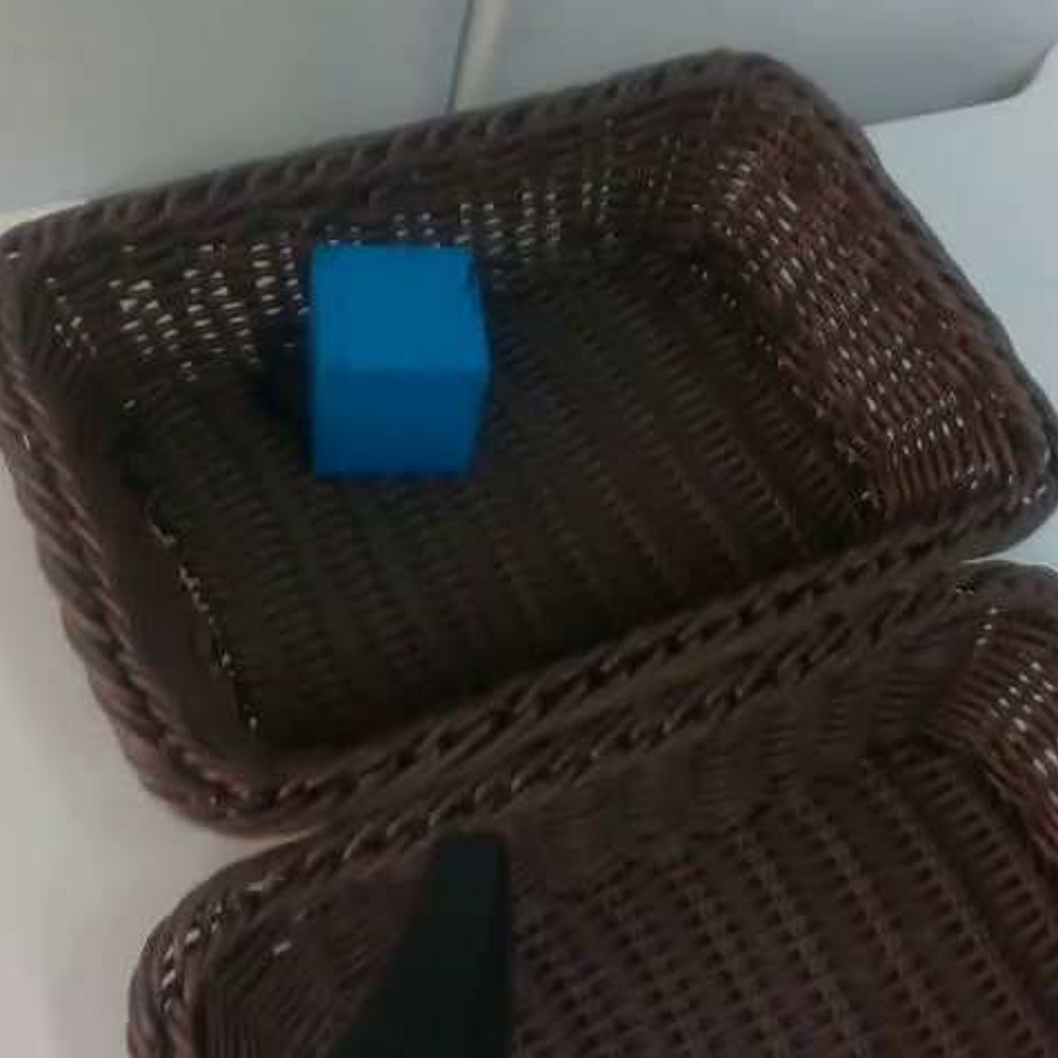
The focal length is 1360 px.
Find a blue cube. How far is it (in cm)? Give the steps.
Position in the image: (401, 367)
Edge pixels: (400, 245), (400, 472)
Size in pixels = 472 - 245 = 227 px
Actual size ≈ 6.9 cm
Depth = focal length * actual size / size in pixels = 1360 * 6.9 / 227 = 41.3 cm
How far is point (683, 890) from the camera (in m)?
0.39
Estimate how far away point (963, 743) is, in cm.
42.4
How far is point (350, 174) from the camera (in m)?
0.41
